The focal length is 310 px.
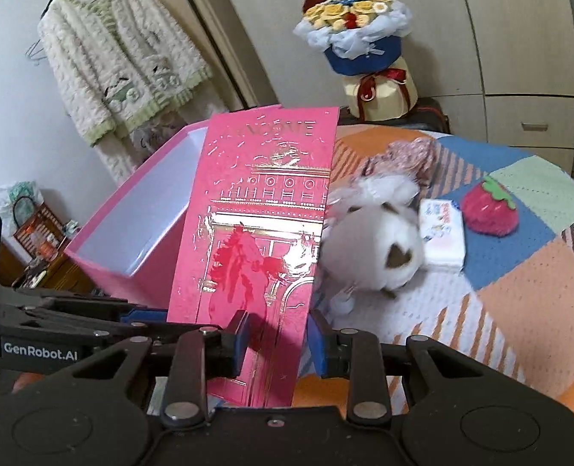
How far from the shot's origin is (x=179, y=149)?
49.4 cm

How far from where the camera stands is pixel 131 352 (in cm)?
7.7

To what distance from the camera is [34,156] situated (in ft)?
3.730

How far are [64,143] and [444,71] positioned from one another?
164.2 cm

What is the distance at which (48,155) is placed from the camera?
47.10 inches

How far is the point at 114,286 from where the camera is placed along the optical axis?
0.289 metres

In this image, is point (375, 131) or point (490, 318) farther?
point (375, 131)

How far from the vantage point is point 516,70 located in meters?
0.653

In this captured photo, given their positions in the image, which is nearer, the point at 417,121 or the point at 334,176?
the point at 334,176

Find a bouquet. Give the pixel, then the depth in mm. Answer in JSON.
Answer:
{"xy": [356, 31], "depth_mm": 571}

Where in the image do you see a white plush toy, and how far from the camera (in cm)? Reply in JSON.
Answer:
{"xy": [373, 240], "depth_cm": 22.9}

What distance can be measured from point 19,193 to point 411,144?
58.88 inches

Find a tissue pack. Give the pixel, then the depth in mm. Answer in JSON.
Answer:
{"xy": [442, 231], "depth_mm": 262}

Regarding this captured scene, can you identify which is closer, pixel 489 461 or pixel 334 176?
pixel 489 461

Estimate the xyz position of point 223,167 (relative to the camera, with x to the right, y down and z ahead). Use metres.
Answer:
(-0.034, -0.035, 0.166)

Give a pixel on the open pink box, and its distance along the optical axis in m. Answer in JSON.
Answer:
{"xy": [151, 270], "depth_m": 0.254}

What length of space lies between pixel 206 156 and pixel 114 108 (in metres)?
0.985

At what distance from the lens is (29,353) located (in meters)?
0.085

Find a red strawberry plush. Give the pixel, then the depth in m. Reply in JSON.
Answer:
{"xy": [489, 210], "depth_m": 0.249}

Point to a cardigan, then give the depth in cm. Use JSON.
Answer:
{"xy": [117, 56], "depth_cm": 85.5}

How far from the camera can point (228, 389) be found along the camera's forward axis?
0.142 meters

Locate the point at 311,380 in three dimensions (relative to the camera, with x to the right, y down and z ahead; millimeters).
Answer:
(20, 116, 232)

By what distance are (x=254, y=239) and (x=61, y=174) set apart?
160.0 cm
